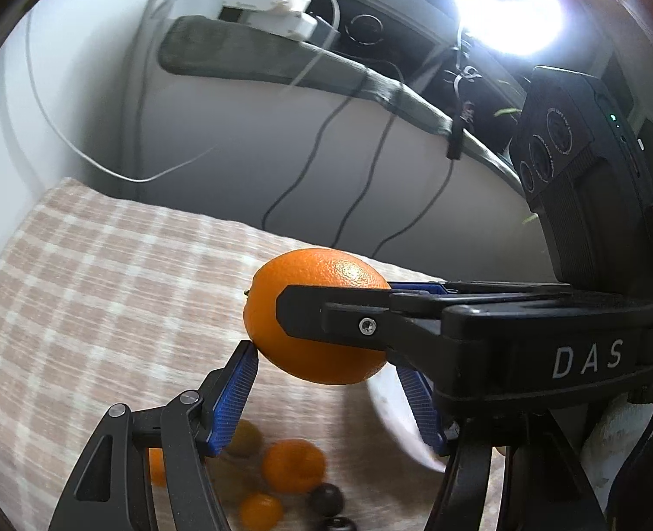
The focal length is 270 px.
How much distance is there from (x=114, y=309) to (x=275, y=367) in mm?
131

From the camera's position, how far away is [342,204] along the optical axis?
1.380 feet

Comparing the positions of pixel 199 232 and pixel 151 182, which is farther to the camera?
pixel 151 182

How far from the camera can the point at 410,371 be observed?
94 mm

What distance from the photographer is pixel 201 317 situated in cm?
18.3

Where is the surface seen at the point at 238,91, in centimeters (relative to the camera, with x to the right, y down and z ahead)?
(-11.6, -23.0, 28.3)

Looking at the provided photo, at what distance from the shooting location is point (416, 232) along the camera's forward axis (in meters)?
0.474

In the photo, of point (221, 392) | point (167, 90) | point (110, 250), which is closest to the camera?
point (221, 392)

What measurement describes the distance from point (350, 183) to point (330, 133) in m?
0.088

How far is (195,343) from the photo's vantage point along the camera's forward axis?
0.167m

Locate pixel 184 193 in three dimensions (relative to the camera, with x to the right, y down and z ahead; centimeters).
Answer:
(-23.3, -12.0, 38.2)

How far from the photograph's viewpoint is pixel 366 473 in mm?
149

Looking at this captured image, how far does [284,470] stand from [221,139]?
385 mm

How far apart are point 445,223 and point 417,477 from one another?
423 millimetres

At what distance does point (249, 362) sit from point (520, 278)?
30.59 inches

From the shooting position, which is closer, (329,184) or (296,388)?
(296,388)

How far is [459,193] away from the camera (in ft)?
1.357

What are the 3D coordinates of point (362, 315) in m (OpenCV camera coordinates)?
(0.010, 0.014, 0.073)

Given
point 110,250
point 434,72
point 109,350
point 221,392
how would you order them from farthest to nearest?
point 434,72
point 110,250
point 109,350
point 221,392

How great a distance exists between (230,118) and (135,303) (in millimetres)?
273

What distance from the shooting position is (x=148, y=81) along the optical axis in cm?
24.4

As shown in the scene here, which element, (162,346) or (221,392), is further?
(162,346)

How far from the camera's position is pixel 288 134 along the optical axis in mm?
334
